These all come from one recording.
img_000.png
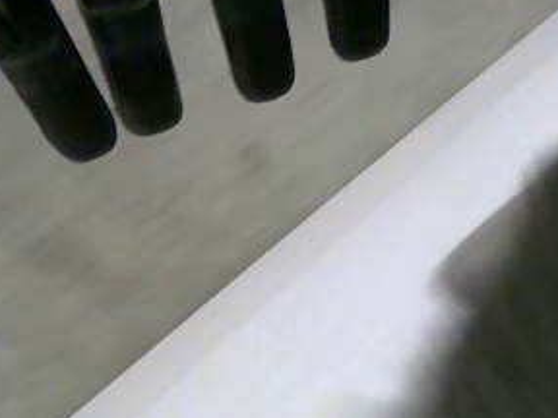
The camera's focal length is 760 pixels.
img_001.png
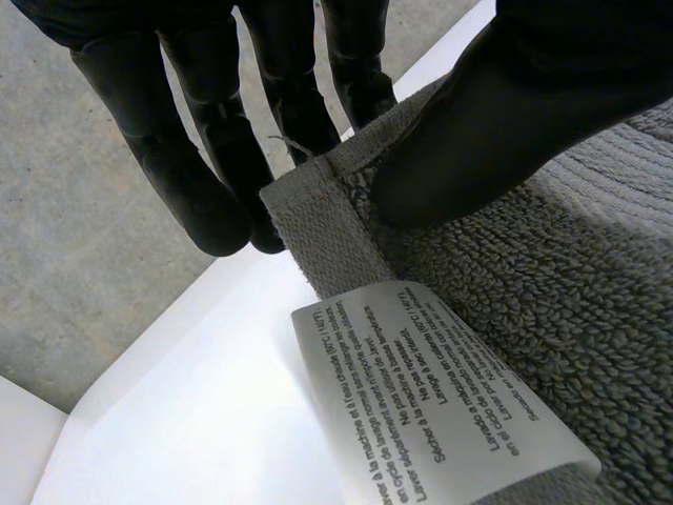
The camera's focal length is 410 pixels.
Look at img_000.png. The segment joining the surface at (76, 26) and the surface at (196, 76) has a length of 100 millimeters.
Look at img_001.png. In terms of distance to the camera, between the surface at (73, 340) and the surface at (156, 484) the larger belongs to the surface at (73, 340).
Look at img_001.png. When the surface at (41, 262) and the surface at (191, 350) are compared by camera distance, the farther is the surface at (41, 262).
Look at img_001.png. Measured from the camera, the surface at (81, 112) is 461 millimeters away.
